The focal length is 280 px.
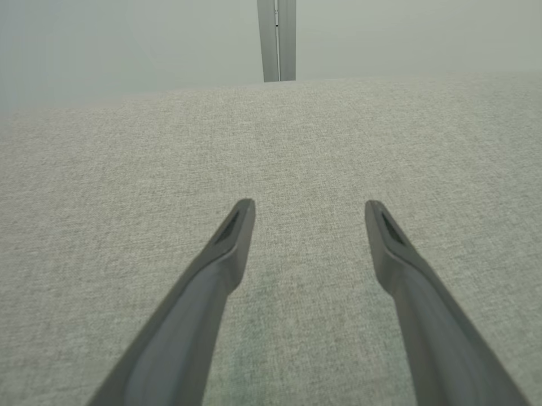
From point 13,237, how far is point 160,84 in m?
0.528

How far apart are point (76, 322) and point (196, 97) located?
228 mm

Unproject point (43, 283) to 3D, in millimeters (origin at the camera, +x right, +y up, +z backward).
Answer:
(-107, -38, -138)

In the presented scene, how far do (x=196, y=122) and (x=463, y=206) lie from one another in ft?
0.686

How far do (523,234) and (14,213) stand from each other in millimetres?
291

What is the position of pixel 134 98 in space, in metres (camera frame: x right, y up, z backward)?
(-0.141, 0.108, -0.294)

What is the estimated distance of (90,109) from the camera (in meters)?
0.282

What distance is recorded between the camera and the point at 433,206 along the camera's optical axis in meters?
0.151

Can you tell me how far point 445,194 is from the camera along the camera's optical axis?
0.515 feet

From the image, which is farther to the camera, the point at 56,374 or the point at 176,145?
the point at 176,145

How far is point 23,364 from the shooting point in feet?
0.373

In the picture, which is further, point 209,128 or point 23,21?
point 23,21

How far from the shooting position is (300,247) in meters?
0.140

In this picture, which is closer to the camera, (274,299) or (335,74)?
(274,299)

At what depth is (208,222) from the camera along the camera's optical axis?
0.510 ft

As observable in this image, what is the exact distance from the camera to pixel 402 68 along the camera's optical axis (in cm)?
61.8

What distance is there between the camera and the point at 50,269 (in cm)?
14.3

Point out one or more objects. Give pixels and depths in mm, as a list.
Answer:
- pale wall [109,44]: 540 mm
